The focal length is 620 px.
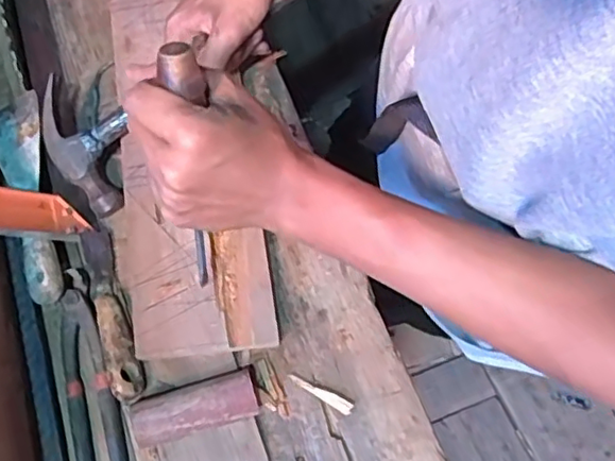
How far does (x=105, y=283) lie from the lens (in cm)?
52.5

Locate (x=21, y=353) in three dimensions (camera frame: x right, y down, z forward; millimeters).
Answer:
(-240, 103, 491)

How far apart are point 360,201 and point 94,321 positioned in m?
0.263

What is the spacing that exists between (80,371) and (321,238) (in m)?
0.254

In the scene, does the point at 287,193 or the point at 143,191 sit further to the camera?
the point at 143,191

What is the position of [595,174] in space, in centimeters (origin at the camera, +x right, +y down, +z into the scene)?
(13.2, -2.6, 31.7)

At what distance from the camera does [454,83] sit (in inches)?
15.20

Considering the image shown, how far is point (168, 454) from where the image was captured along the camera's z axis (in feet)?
1.619

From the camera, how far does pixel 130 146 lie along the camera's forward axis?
563 mm

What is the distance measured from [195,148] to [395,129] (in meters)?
0.214

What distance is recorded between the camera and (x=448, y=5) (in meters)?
0.408

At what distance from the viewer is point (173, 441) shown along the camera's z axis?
0.492 metres

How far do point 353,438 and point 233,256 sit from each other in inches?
7.02

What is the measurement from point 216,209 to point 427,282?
0.140 metres

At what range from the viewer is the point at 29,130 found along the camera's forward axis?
541 mm

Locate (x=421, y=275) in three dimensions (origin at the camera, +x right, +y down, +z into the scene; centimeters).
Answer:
(6.8, 2.9, 40.1)

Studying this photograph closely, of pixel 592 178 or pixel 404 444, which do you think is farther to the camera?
pixel 404 444

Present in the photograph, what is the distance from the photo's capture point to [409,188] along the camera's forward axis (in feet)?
1.739

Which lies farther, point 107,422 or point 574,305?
point 107,422

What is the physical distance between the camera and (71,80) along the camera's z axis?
23.93 inches

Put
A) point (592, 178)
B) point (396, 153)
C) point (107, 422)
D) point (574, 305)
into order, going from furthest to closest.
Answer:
point (396, 153)
point (107, 422)
point (574, 305)
point (592, 178)

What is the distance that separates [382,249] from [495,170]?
0.263 ft

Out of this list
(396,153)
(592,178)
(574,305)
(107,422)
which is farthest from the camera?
(396,153)
